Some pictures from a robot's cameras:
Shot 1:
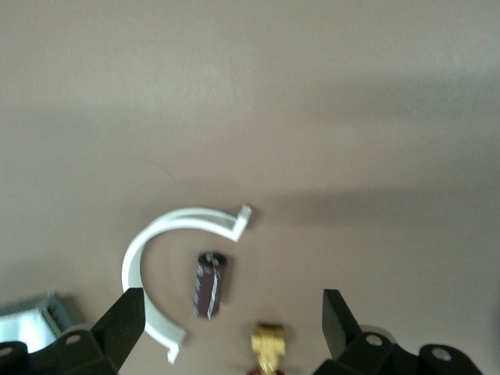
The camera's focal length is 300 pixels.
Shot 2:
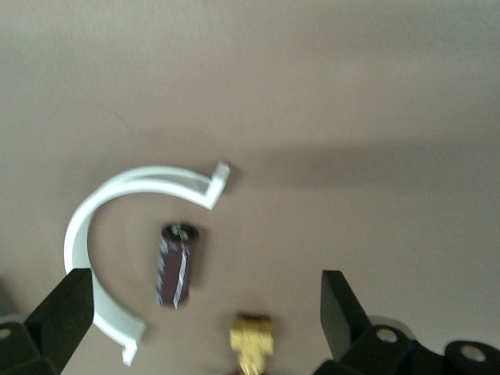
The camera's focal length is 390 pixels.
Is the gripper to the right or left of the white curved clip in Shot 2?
right
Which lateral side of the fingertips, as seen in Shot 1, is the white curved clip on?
left
